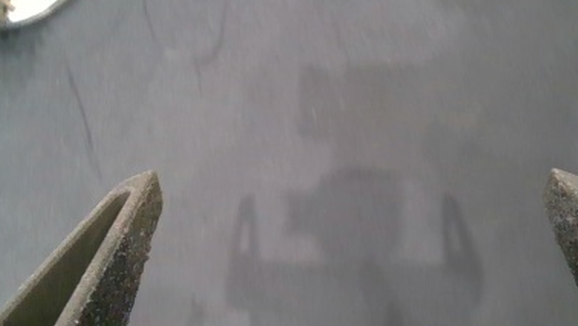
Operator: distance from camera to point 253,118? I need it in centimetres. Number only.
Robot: 26.4
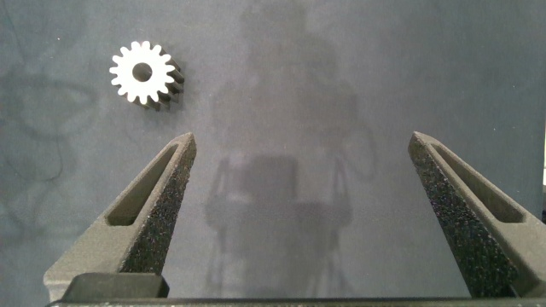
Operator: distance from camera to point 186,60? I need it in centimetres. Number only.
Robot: 25.3
